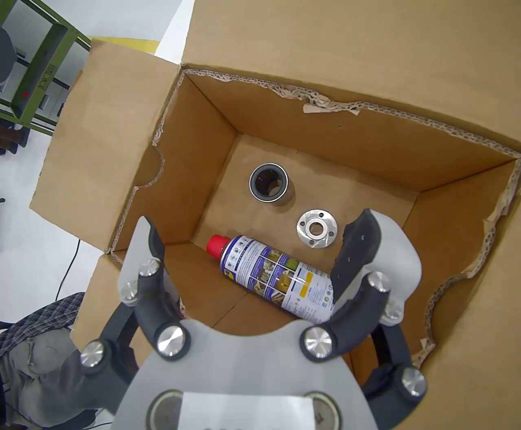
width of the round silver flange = 2.3 inches.
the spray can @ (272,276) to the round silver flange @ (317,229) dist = 3.9 inches.
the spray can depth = 9.4 inches.
